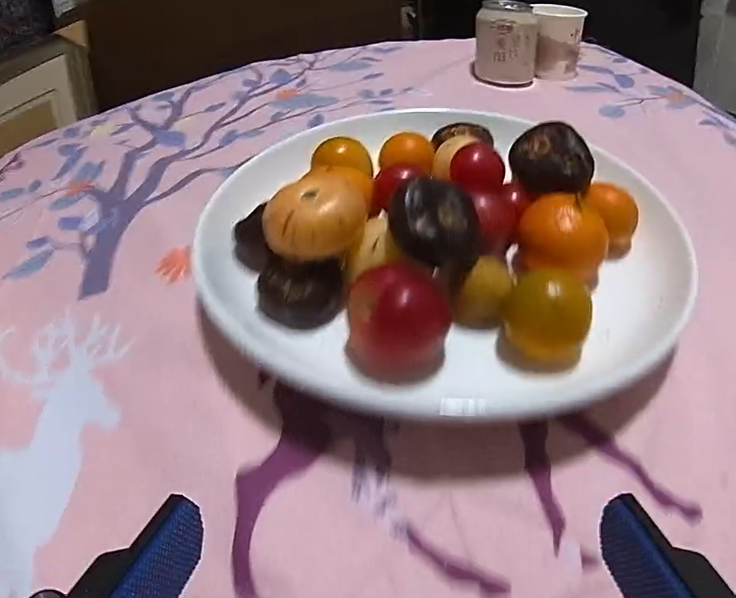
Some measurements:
d(the white plate located at (x=642, y=308), the spot at pixel (x=310, y=321)):
0.157 m
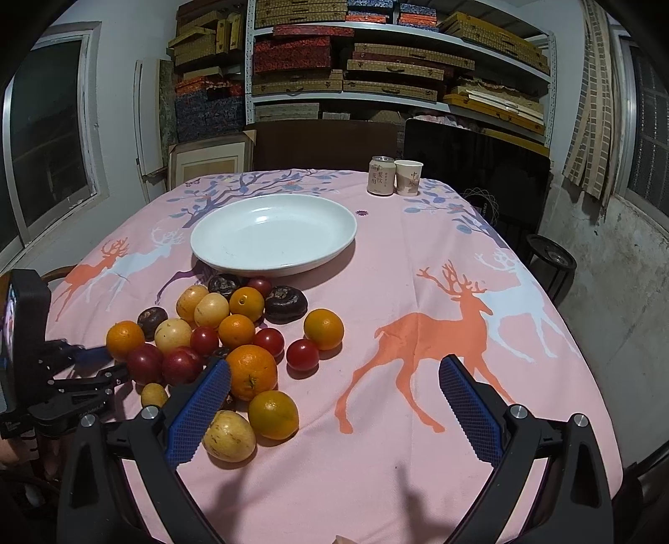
d(the pale yellow speckled fruit located at (x=228, y=435), the spot at pixel (x=418, y=289)):
0.258 m
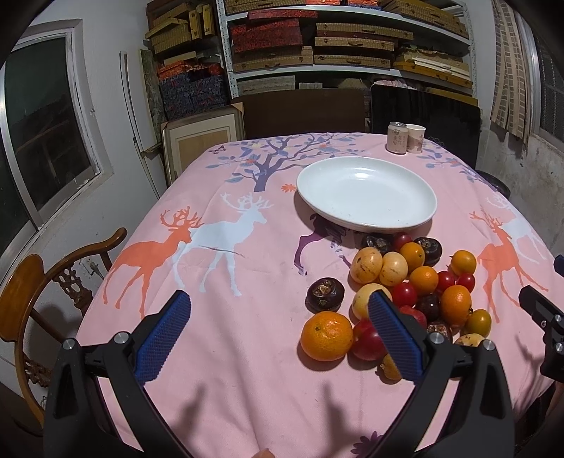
d(the tablecloth located at (x=225, y=338), the red fruit located at (x=368, y=340)):
0.138 m
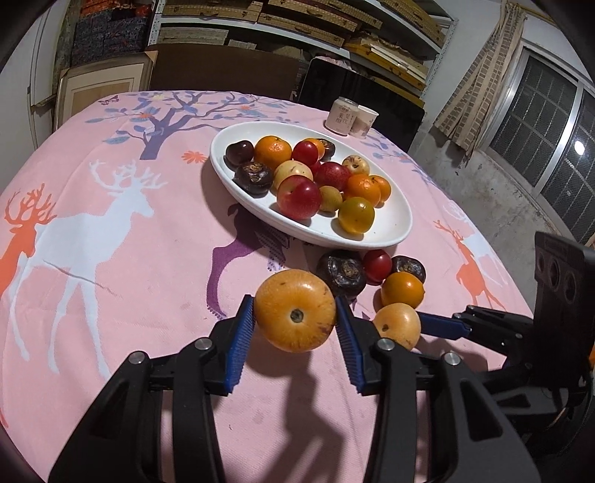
d(the spot at pixel (x=214, y=206), the spot at pixel (x=184, y=232)):
0.042 m
